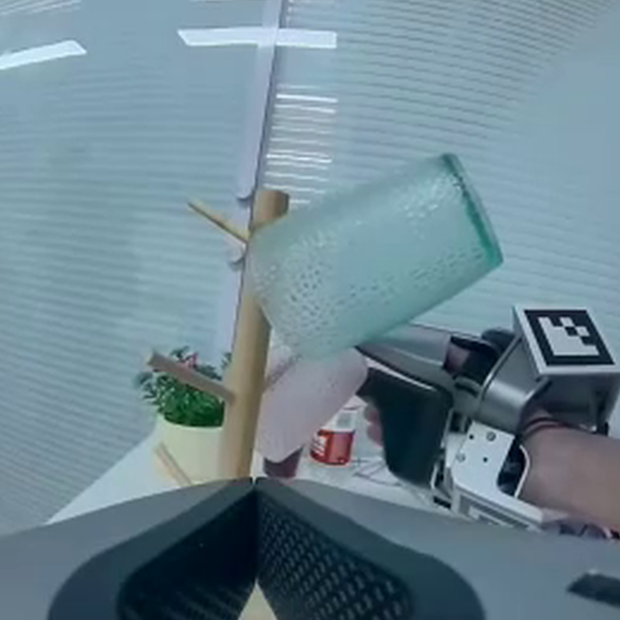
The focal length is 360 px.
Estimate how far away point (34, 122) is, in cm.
68.1
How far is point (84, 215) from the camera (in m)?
0.664
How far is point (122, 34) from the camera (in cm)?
64.5
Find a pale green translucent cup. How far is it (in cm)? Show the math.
Pixel: (354, 263)
Edge pixels: (263, 306), (479, 207)
Size in pixels = √((479 − 263)² + (306 − 207)²) = 238 px
Physical size ≈ 10.1 cm
Distance = focal length × physical size ÷ size in pixels = 360 × 10.1 ÷ 238 = 15.3 cm
